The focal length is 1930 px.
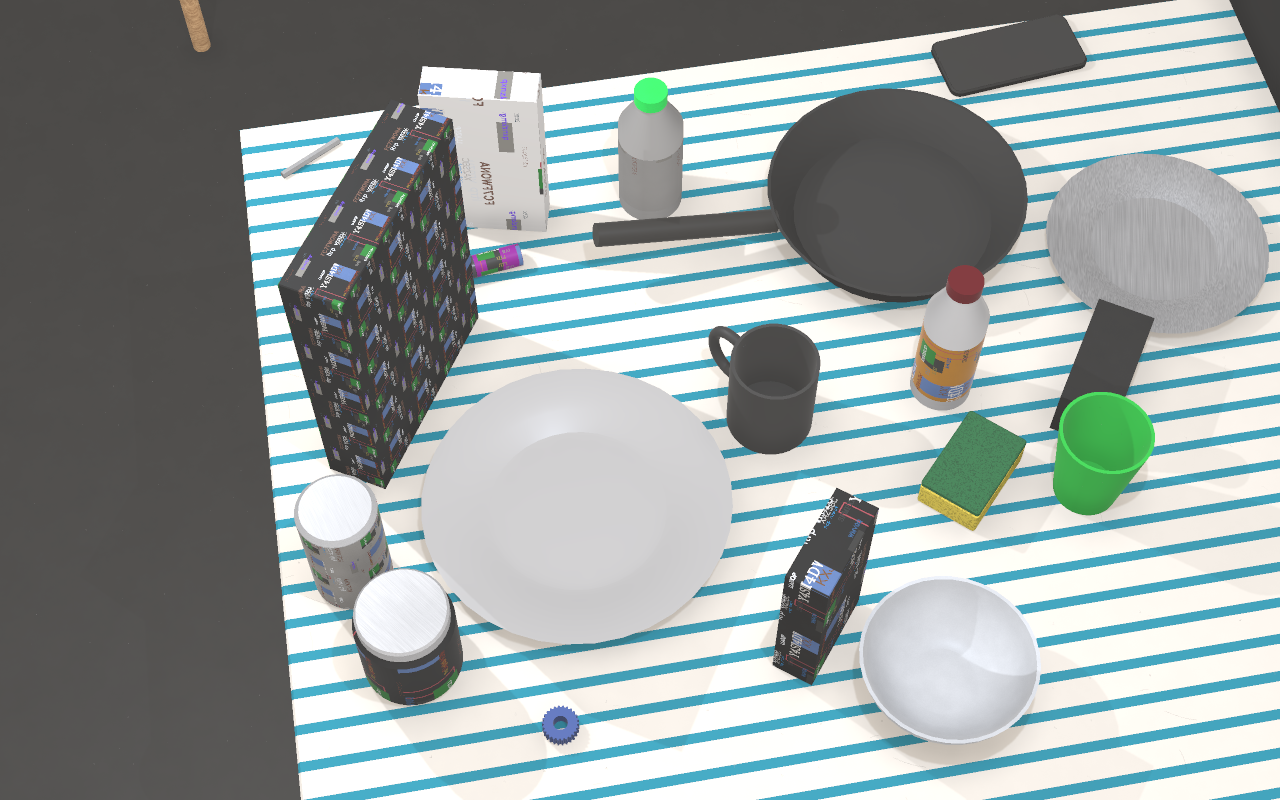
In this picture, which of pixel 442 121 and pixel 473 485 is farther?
pixel 473 485

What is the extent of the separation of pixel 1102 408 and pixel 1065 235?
235 millimetres

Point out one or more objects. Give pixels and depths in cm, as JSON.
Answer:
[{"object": "gear", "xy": [563, 733], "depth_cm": 154.6}, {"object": "plate", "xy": [576, 506], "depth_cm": 166.0}]

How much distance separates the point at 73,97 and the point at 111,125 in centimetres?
9.0

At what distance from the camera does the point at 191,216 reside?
2973 mm

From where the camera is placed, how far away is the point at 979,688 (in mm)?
1573

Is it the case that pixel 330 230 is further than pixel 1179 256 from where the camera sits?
No

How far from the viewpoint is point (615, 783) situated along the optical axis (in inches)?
60.50

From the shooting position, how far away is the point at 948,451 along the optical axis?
165.4 centimetres

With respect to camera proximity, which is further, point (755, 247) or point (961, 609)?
point (755, 247)

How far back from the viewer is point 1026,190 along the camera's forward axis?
1783 millimetres

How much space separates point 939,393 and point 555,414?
0.337 meters

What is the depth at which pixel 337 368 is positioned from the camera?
59.73 inches

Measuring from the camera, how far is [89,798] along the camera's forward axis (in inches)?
98.19

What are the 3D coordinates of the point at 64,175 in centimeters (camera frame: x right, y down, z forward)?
(-89.7, -35.0, 301.5)

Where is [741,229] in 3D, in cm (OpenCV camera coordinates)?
(9.3, -15.5, 176.2)

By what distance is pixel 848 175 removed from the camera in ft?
6.050

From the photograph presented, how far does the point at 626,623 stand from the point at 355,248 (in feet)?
1.260
